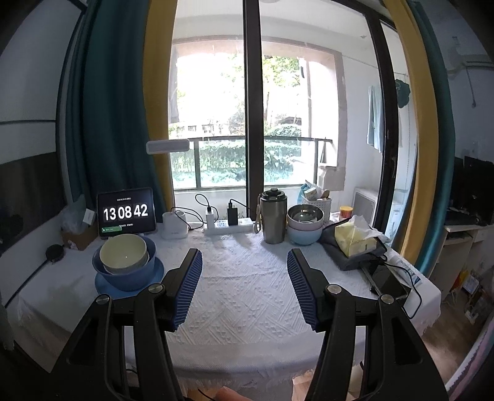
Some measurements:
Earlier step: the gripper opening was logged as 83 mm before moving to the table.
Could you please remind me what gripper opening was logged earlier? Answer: The gripper opening was logged as 83 mm.
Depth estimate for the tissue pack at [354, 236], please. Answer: Approx. 18.2 inches
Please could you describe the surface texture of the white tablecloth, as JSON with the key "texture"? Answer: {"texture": "quilted or embossed, with some wrinkles"}
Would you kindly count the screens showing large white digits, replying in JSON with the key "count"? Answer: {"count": 1}
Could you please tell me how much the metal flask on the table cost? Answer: I'm sorry, but the photo can't tell me what the flask cost.
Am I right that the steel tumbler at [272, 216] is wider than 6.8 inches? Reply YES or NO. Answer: NO
